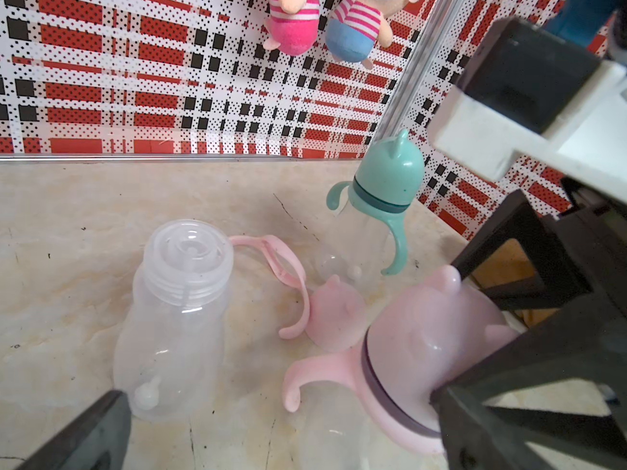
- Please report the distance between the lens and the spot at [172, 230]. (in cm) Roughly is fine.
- 19 centimeters
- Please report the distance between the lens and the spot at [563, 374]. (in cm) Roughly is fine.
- 13 centimeters
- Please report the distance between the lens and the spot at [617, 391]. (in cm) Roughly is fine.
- 12 centimeters
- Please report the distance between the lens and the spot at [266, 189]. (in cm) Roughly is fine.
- 56 centimeters
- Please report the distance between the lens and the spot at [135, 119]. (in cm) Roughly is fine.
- 50 centimeters
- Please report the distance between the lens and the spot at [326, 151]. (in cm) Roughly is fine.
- 81 centimeters
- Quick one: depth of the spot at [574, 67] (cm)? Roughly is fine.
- 11 centimeters
